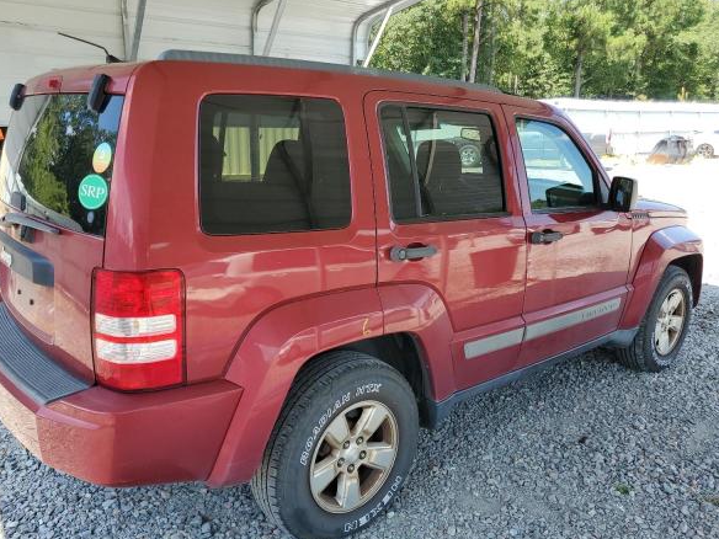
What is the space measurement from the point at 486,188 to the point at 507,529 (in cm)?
158

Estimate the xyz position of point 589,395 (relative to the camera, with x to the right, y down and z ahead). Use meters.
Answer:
(1.51, 0.83, 3.97)

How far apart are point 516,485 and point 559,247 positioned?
125 centimetres

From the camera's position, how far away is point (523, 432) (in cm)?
346

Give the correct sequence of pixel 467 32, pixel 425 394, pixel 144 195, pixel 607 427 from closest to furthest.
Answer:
pixel 144 195 < pixel 425 394 < pixel 607 427 < pixel 467 32

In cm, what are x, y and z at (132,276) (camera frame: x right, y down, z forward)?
(-72, 2, 189)

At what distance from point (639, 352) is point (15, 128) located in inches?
157

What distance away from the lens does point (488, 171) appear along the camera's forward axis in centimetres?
301

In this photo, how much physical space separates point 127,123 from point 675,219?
3.74 m

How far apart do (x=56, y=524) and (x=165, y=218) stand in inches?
61.2

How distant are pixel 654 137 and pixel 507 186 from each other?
30763 mm

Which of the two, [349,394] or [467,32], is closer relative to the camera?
[349,394]

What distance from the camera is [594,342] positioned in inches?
147

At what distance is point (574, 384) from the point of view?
412cm

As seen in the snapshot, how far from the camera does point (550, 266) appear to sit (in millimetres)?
3222

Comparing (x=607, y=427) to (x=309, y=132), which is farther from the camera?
(x=607, y=427)

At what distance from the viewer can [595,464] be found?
3.17 metres

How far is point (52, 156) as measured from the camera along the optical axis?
235cm

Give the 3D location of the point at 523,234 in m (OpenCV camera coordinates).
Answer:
(0.83, -0.18, 3.04)

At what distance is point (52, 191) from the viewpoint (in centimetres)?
229

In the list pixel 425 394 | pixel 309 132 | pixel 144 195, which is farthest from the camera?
pixel 425 394

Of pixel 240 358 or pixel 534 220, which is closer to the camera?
pixel 240 358

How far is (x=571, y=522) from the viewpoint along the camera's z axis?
2715mm
